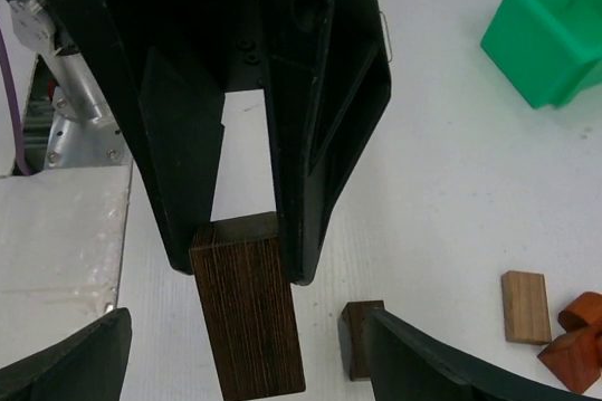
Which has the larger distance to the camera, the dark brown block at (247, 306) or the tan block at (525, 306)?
The tan block

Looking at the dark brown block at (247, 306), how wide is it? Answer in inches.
Around 1.2 inches

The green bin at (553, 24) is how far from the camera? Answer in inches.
Around 15.3 inches

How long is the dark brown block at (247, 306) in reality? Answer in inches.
Around 2.6 inches

